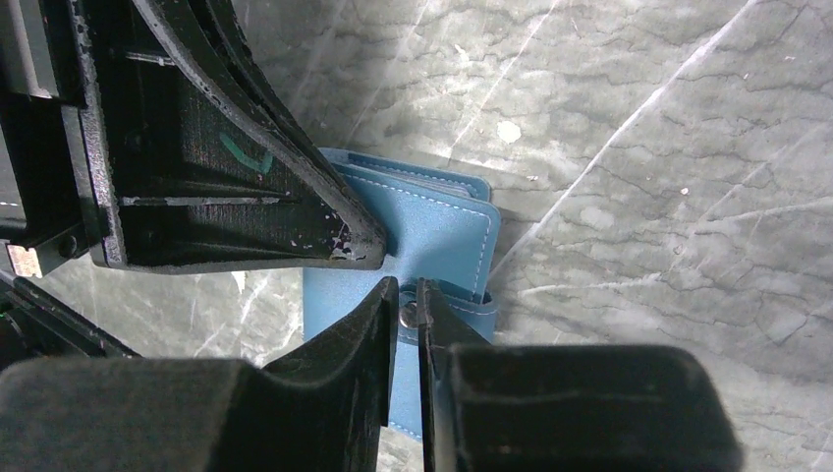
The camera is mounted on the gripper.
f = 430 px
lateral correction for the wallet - right
